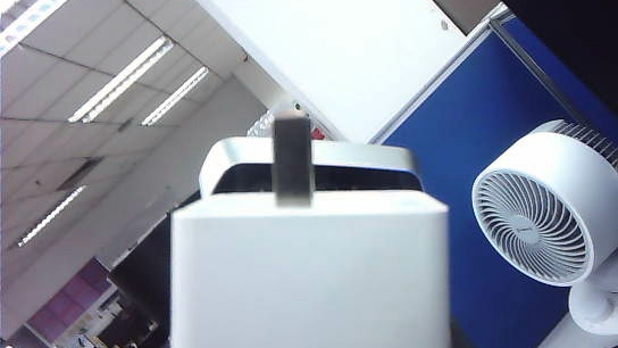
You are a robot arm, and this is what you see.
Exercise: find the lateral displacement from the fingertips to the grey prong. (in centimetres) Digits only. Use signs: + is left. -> 0.5
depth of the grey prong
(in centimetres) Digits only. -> 8.9
